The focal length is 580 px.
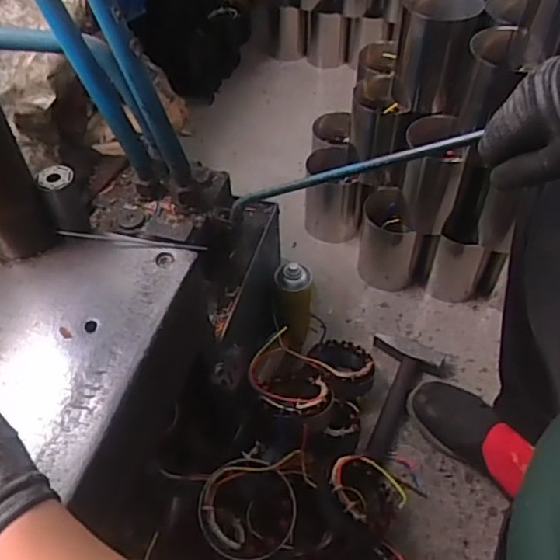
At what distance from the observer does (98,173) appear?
2.742 ft

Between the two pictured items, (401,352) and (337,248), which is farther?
(337,248)

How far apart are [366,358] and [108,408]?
22.74 inches

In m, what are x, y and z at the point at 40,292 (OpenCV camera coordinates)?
(-0.238, 0.012, 0.577)

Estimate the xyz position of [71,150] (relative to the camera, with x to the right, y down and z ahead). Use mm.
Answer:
(-310, -192, 858)

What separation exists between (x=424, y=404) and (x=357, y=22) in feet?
3.507

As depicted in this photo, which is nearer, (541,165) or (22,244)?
(541,165)

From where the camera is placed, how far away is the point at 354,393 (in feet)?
3.043

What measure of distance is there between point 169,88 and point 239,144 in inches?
9.64

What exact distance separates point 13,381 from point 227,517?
0.364 meters

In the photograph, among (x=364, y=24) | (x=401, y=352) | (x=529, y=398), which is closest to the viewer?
(x=529, y=398)

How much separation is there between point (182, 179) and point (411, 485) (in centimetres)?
56.3

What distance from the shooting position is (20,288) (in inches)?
22.85

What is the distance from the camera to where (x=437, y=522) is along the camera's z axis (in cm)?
84.7

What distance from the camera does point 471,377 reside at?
99.7 centimetres

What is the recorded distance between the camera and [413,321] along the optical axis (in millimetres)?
1077

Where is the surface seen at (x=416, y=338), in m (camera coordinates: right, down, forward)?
(0.248, 0.106, 1.056)

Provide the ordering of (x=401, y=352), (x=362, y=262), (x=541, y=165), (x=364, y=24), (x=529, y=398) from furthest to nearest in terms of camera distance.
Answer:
(x=364, y=24), (x=362, y=262), (x=401, y=352), (x=529, y=398), (x=541, y=165)

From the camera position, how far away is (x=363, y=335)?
1.066 metres

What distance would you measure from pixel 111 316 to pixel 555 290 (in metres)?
0.440

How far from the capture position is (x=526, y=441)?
786 mm

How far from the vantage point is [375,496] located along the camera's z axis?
809 mm

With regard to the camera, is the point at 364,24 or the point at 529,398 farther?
the point at 364,24
